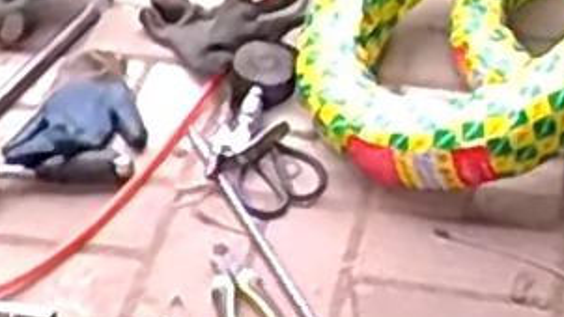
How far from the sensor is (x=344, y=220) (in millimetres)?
1229

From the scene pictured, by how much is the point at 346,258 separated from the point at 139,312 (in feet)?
0.673

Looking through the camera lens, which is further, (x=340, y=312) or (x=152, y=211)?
(x=152, y=211)

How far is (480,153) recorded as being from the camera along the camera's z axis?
1.179 m

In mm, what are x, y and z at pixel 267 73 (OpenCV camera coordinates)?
(-16, -96, 1380)

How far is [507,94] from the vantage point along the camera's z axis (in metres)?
1.204

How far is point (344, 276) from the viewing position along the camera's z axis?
1166mm

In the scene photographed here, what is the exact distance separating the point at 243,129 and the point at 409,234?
0.228 metres

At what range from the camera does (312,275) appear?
1178 mm

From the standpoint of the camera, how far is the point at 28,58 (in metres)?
1.503

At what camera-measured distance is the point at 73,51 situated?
1.522 metres

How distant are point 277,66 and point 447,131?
267 mm

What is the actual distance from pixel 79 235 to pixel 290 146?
9.64 inches

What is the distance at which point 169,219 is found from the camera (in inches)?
50.08

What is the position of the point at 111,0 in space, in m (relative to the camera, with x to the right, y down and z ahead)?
(-0.218, -0.202, 1.570)

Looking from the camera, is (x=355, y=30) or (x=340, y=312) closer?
(x=340, y=312)

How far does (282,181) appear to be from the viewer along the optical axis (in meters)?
1.296

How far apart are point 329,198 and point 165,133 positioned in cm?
21.4

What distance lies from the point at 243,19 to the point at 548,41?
14.12 inches

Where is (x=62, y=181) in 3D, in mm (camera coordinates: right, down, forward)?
(-232, 25, 1309)
